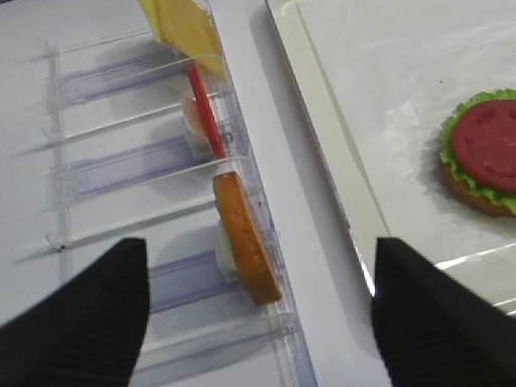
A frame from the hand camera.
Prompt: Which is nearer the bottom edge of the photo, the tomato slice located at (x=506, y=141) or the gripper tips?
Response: The gripper tips.

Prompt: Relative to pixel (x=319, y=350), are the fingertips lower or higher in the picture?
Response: Higher.

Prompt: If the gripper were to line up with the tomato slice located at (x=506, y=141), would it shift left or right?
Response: Right.

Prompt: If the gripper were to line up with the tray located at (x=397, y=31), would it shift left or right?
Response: Right.

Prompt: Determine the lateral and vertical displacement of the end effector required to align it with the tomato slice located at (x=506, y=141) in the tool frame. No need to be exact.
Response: 19 centimetres to the right, then 6 centimetres down.

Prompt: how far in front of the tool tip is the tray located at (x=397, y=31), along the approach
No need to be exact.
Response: 39 centimetres.

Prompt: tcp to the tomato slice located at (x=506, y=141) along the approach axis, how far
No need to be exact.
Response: 26 centimetres.

